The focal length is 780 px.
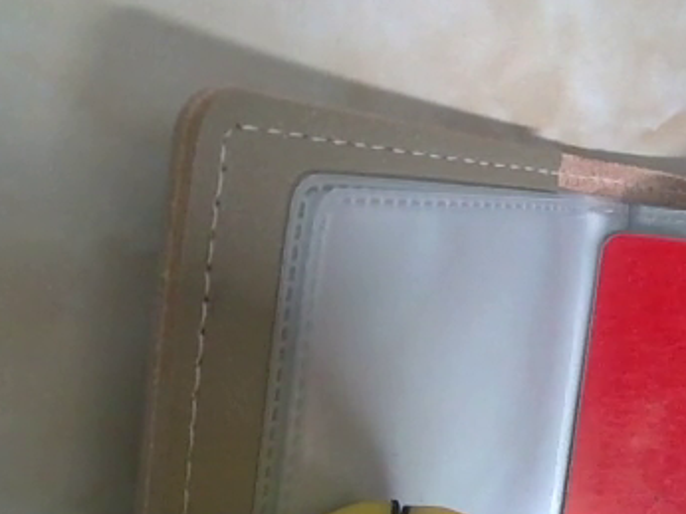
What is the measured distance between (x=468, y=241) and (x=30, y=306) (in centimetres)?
5.2

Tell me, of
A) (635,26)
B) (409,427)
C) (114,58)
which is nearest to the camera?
(114,58)

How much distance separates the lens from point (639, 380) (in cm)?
11.6

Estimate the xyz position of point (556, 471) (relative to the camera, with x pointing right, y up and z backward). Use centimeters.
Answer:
(3.3, -3.3, -11.7)

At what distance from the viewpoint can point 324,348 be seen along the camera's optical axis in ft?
0.287

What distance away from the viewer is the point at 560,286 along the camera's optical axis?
11.1cm

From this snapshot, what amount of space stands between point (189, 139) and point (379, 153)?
23mm

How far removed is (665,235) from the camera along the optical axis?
12.1 cm

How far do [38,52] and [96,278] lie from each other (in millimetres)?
21

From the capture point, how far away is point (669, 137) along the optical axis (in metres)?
0.127

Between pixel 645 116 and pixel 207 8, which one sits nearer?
pixel 207 8

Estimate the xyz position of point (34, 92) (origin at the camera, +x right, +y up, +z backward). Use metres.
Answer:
(-0.027, 0.015, -0.072)

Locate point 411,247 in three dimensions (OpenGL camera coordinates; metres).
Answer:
(0.008, 0.001, -0.093)

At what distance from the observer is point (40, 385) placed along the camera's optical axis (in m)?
0.076

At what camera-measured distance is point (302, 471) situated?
0.088 metres

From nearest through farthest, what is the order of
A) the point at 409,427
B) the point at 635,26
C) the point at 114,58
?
the point at 114,58
the point at 409,427
the point at 635,26

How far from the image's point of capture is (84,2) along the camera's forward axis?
0.238ft

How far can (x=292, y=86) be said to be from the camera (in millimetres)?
86

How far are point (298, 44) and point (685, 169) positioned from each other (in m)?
0.079

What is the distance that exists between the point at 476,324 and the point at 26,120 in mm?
59

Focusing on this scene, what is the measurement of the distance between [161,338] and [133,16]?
0.100 ft

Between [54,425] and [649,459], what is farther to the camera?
[649,459]
